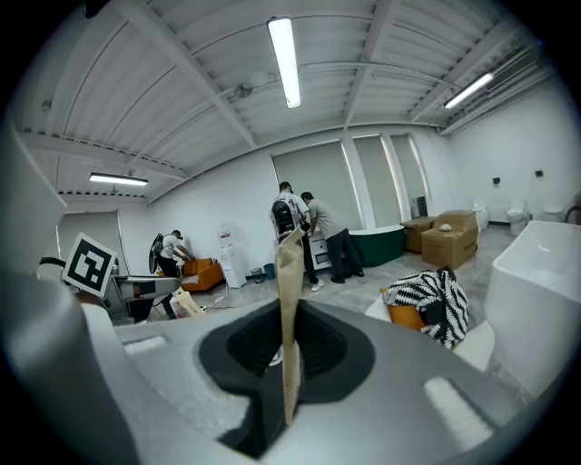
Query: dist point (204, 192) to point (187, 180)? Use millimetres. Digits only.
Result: 724
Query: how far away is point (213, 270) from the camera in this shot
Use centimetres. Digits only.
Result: 283.0
